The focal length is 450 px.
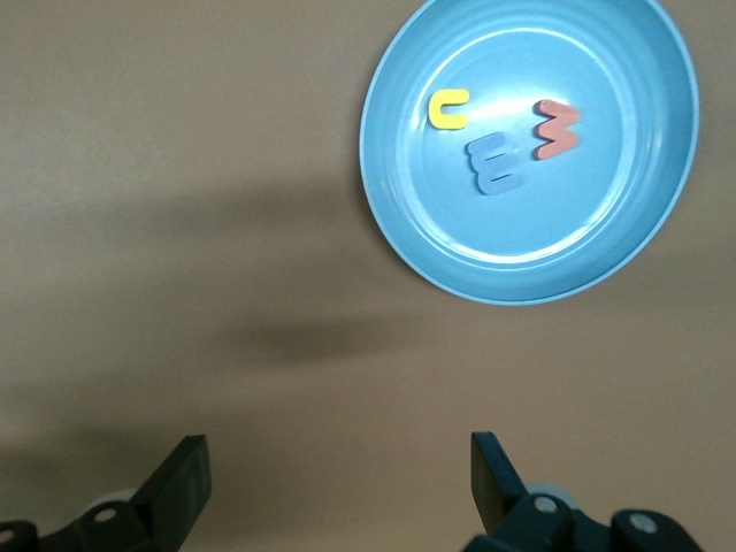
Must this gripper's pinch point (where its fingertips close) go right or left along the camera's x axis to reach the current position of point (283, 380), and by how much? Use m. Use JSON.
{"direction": "left", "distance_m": 0.055}

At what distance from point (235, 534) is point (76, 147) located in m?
0.328

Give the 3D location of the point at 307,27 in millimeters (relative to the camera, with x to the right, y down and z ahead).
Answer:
(-38, -153, 270)

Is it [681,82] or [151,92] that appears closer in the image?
[681,82]

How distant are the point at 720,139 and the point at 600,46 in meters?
0.102

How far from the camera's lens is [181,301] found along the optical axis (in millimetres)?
321

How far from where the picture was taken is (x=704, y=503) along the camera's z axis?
1.174 feet

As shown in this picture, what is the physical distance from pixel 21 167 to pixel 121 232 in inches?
3.00

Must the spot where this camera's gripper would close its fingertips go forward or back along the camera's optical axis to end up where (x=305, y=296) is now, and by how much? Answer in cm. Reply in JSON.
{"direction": "forward", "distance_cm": 15.3}

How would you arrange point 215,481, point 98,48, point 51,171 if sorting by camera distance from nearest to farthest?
1. point 98,48
2. point 51,171
3. point 215,481

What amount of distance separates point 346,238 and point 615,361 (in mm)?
217

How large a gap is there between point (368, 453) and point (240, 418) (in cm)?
10.4

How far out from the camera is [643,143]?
27.2 centimetres

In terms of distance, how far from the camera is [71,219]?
30.6 cm

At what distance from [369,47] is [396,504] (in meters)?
0.343

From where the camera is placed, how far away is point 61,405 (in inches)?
13.69

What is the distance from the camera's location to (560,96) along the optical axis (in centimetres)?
27.1

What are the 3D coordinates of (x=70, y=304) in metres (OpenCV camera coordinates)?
(-0.220, 0.019, 0.324)

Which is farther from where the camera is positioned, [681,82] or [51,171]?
[51,171]

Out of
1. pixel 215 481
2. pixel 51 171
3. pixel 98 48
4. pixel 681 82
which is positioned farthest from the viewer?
pixel 215 481

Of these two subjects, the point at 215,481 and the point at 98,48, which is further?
the point at 215,481

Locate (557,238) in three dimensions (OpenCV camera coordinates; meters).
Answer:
(0.123, -0.026, 0.293)

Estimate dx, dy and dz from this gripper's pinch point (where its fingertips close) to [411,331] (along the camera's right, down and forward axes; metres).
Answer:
(0.040, -0.021, 0.159)

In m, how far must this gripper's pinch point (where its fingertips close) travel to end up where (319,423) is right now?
0.192

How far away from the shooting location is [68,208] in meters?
0.304

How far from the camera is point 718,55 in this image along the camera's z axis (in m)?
0.268

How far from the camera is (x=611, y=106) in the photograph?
271 mm
